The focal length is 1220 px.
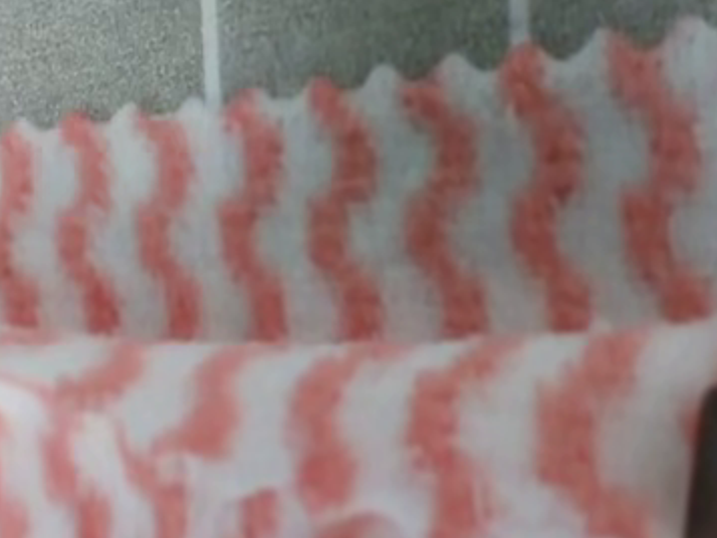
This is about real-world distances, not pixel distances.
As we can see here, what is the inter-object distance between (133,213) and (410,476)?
6.5cm

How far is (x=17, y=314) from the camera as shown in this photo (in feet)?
0.634

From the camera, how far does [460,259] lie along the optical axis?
16.7cm

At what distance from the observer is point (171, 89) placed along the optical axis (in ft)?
0.613

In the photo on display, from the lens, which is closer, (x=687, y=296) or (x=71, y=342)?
(x=687, y=296)

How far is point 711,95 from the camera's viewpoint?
0.156 m

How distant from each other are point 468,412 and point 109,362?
0.055m

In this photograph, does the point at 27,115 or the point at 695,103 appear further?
the point at 27,115

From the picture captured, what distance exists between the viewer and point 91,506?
173 millimetres

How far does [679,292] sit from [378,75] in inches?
2.02

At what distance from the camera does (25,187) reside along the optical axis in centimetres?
19.4

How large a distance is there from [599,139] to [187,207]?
0.062 metres

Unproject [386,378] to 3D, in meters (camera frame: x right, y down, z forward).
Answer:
(0.004, 0.014, 0.154)

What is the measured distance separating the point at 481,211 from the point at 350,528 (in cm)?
4.5

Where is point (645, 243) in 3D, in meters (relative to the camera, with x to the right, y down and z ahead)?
(0.037, -0.003, 0.158)

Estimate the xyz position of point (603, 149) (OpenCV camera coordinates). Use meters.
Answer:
(0.032, -0.016, 0.160)

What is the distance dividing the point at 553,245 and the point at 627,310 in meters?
0.013

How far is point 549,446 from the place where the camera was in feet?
0.459

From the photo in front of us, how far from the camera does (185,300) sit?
18.2 cm

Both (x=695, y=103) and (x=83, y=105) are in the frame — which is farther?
(x=83, y=105)

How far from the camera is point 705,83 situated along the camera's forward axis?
0.513 feet
